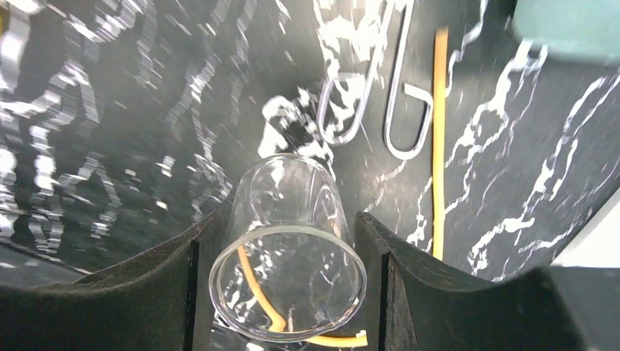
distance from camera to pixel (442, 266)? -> Depth: 8.4 cm.
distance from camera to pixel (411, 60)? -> Depth: 22.0 cm.
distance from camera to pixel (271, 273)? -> Depth: 13.6 cm.
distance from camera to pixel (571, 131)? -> Depth: 22.8 cm.
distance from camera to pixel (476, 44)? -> Depth: 21.4 cm.
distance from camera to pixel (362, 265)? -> Depth: 12.0 cm.
